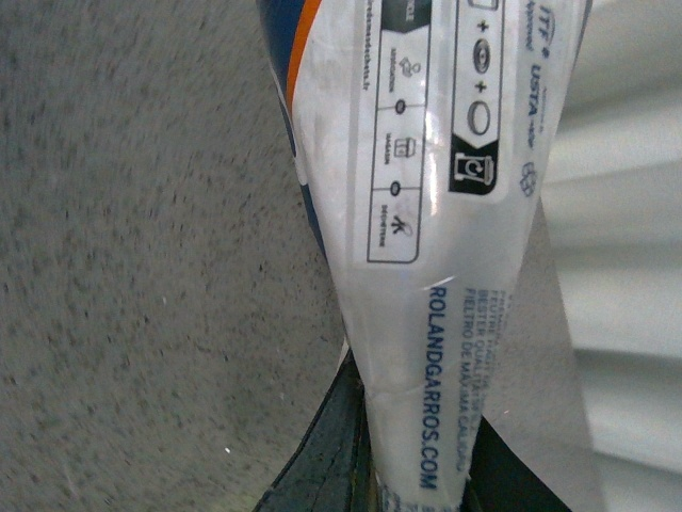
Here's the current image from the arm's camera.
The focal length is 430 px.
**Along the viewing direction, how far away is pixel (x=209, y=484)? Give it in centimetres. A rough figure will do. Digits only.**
19

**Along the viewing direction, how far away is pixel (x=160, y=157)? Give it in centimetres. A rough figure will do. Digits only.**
18

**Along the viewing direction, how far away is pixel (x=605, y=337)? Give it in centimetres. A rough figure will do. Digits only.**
45

